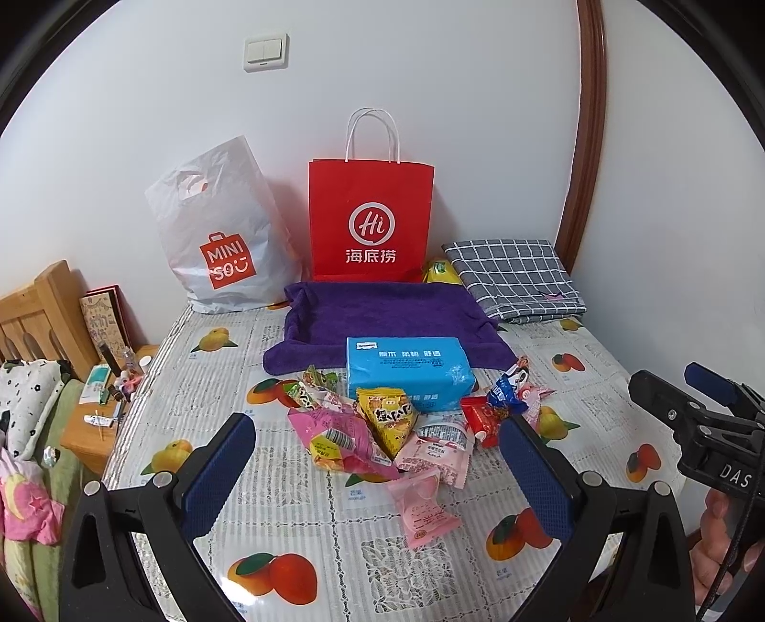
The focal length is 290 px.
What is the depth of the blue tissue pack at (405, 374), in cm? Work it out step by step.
Physical span ~ 15.2 cm
Endpoints: (347, 374), (473, 374)
Span in the image = 473 - 347 = 126 px
Distance from the camera = focal length * physical span / span in the image = 290 * 15.2 / 126 = 35.0 cm
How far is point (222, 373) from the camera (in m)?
0.396
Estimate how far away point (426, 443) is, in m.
0.309
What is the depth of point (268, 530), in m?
0.222
